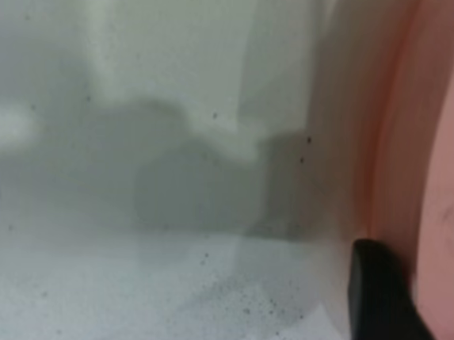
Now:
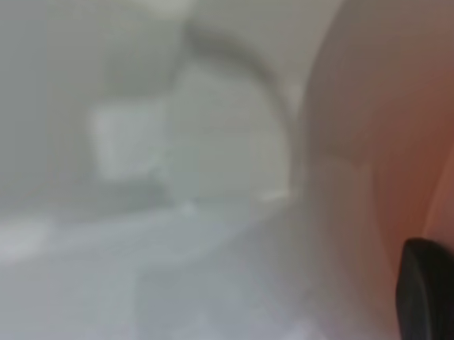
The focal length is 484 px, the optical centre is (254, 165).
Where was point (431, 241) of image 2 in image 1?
moved
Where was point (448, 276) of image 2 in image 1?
on the gripper
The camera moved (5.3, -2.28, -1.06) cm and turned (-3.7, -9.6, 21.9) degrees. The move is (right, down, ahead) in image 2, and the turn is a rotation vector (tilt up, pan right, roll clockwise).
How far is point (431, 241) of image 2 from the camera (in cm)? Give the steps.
Same point in image 1: it moved, so can't triangulate
Estimated depth: about 12.4 cm
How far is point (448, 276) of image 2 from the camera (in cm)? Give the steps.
Same point in image 1: it moves with the camera, so can't triangulate
Estimated depth: about 10.5 cm
